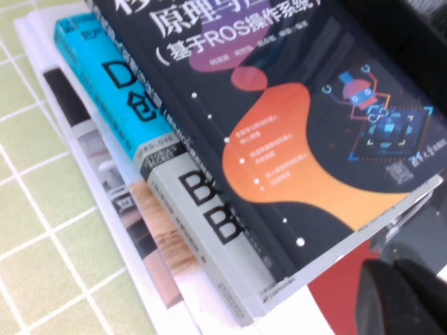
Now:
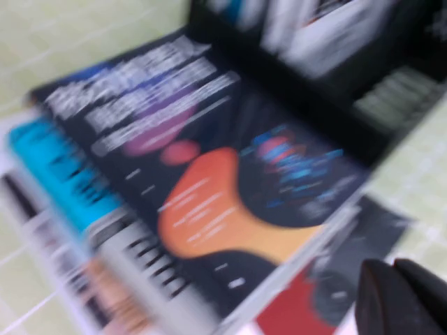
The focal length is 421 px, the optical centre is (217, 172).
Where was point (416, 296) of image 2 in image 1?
on the gripper
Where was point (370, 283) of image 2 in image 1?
on the gripper
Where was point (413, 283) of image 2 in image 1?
on the gripper
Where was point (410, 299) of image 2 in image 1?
on the gripper
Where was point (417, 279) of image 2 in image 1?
on the gripper
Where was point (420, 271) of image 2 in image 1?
on the gripper
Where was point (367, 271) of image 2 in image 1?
on the gripper
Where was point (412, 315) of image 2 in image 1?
on the gripper
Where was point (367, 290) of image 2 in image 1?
on the gripper
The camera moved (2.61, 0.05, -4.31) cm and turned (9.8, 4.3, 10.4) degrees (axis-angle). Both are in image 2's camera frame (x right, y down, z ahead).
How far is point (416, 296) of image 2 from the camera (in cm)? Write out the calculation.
In image 1: it moves with the camera, so can't triangulate
Depth ≈ 9.2 cm
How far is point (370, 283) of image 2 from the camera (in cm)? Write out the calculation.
In image 1: it moves with the camera, so can't triangulate
Depth ≈ 10.4 cm
